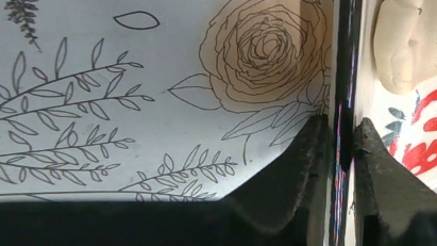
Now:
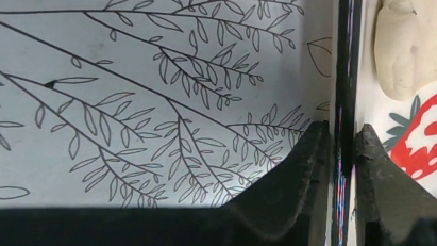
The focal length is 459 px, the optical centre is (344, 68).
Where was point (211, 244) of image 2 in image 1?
on the gripper
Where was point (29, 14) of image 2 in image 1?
out of view
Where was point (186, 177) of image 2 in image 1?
hidden
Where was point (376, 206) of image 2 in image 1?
on the gripper
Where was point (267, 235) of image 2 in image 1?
on the gripper
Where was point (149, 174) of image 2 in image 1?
out of view
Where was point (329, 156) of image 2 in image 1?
on the gripper
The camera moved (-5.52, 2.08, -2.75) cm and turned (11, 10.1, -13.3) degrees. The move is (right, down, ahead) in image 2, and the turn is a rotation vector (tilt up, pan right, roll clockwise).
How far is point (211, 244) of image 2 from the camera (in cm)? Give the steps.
Match in image 1: it moves with the camera, so can't triangulate
Estimated depth: about 3.2 cm
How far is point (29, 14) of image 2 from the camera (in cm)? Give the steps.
Match in image 1: out of view, so can't triangulate
Estimated depth: about 8.7 cm
